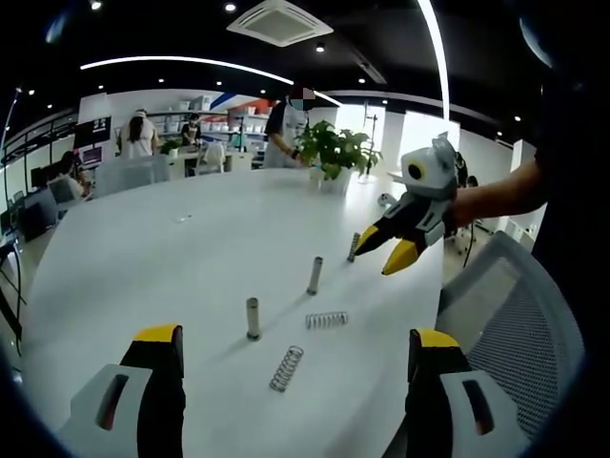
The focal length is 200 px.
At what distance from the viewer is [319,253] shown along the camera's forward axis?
0.40 m

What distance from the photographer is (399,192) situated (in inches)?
49.24

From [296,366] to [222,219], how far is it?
41.4 centimetres

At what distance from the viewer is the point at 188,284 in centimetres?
26.4

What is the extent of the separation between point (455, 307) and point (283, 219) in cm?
45.5

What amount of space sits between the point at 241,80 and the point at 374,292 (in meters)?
5.69

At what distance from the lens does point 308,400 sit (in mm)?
142

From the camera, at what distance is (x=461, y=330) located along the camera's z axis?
0.21 meters

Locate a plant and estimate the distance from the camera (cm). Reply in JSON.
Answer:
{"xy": [335, 149], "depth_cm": 81.9}

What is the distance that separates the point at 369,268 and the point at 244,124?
4.11m

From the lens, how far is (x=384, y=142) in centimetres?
456.5

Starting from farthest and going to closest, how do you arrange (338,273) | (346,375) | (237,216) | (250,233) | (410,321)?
(237,216) → (250,233) → (338,273) → (410,321) → (346,375)

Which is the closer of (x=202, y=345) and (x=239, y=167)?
(x=202, y=345)

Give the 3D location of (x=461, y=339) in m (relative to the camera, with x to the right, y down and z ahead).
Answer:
(0.233, 0.151, 0.196)

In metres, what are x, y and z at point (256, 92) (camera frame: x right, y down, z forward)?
(-1.226, -3.867, 4.331)

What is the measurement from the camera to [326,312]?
25.5 cm

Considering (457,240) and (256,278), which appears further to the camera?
(457,240)

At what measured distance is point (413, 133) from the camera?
402.9cm
